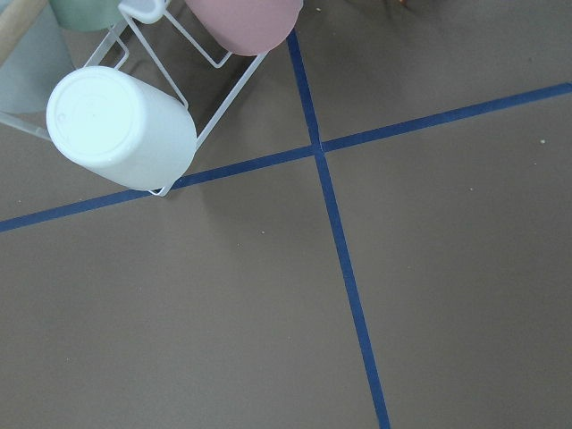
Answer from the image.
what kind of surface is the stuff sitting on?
It's a flat grey-brown surface crossed by dark blue lines, like tiles with blue joints.
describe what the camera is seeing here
A white wire rack holding white, pink and pale green cup-like items sits at the top left of a mostly empty grey-brown surface with dark blue lines.
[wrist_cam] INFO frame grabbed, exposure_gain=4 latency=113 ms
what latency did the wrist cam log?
113 ms
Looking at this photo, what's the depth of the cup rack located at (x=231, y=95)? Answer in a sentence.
The cup rack located at (x=231, y=95) appears at a camera distance of 38.5 centimeters.
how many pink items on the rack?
There is one, partly cut off at the top of the frame.
